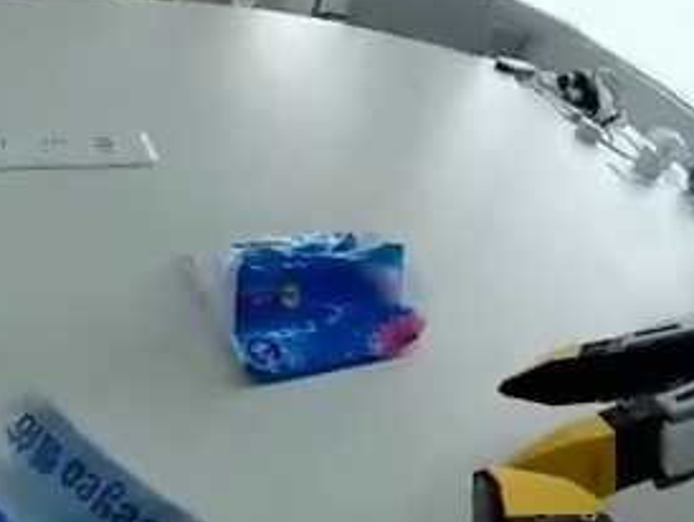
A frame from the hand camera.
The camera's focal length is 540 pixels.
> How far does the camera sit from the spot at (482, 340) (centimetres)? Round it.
37
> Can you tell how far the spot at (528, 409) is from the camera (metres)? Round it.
0.33
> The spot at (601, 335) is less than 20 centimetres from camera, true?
no
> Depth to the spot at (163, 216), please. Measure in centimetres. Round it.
35
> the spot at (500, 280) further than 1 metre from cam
no
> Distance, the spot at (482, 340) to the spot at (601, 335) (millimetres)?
152
